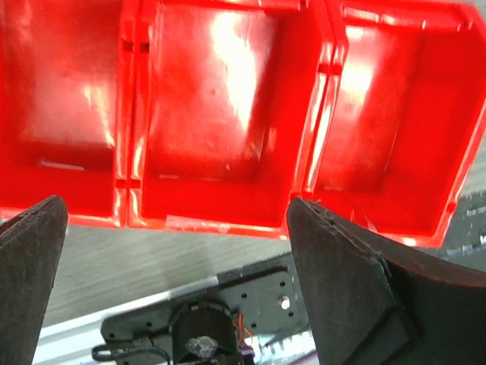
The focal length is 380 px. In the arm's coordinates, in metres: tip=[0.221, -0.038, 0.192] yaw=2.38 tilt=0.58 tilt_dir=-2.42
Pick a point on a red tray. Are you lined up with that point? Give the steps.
Red tray: pixel (144, 77)
Going straight down, the gripper lands at: (173, 117)
Offset right in the picture ≈ -0.018 m
Offset up in the picture ≈ 0.039 m
Picture right, in the arm's axes = (cos(yaw), sin(yaw)) = (cos(2.38), sin(2.38)) = (-0.724, 0.690)
Picture up, in the arm's axes = (-sin(yaw), cos(yaw)) = (-0.690, -0.724)
Move = offset right * picture right + offset up * picture up = -0.018 * (-0.724, 0.690) + 0.039 * (-0.690, -0.724) = (-0.014, -0.041) m
New position = tip + move = (0.221, -0.038) + (-0.014, -0.041) = (0.207, -0.079) m
Distance to move = sqrt((-0.014)^2 + (-0.041)^2) = 0.043 m
Lined up (within 0.02 m)? 0.043 >= 0.02, so no
